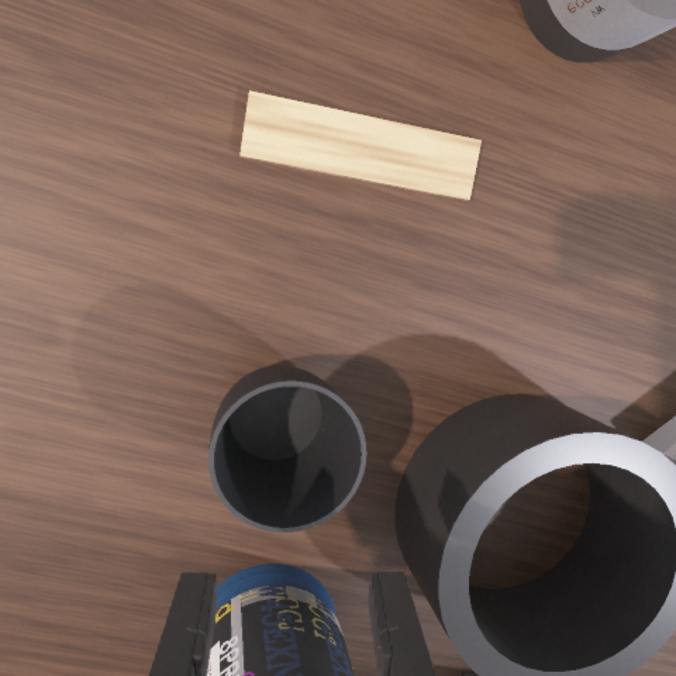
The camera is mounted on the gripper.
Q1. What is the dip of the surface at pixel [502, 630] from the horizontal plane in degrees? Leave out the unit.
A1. 90

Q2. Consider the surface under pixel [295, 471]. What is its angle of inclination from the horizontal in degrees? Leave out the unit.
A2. 77

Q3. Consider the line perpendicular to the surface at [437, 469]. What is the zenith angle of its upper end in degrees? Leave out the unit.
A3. 90

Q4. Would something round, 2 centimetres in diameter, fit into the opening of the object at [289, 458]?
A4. yes

